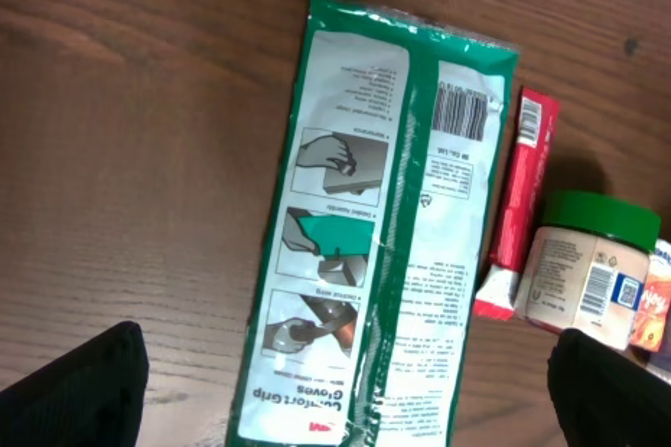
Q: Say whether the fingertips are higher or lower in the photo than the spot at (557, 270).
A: lower
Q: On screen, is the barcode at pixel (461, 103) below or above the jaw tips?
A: above
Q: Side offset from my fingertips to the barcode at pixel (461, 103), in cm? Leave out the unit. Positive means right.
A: 6.7
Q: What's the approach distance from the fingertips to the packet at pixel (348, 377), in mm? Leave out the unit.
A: 123
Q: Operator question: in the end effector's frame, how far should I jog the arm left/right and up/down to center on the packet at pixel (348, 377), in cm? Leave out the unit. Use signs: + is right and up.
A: (-0.3, -14.4)
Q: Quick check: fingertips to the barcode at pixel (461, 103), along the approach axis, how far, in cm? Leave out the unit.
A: 21.7
